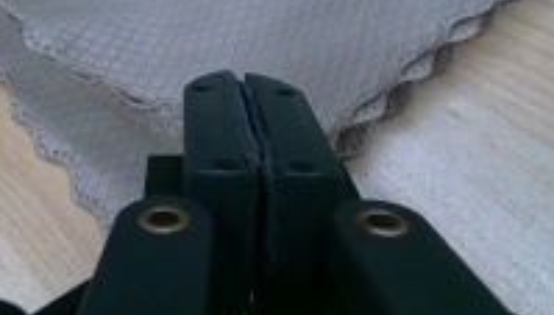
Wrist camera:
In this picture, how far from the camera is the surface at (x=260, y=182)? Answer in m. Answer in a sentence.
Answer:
The camera is 0.08 metres from the surface at (x=260, y=182).
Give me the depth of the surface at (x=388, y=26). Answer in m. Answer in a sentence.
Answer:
The depth is 0.13 metres.
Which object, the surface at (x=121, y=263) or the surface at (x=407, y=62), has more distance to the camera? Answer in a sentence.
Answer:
The surface at (x=407, y=62) is the farther one.
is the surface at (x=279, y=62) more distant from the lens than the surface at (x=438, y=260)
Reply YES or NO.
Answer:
YES
